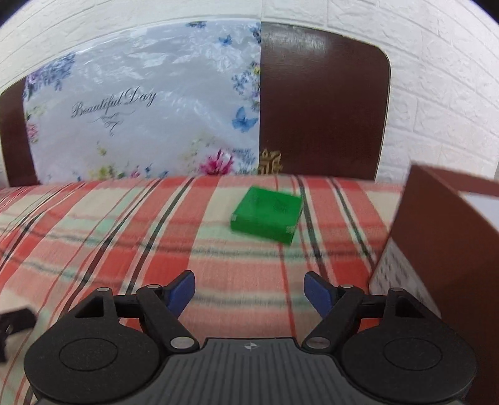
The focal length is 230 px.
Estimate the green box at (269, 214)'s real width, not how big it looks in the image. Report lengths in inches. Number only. 2
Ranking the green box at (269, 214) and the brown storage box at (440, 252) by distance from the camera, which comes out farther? green box
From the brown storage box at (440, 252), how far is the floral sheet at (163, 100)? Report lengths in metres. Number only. 0.35
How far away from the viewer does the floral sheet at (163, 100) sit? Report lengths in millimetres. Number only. 282
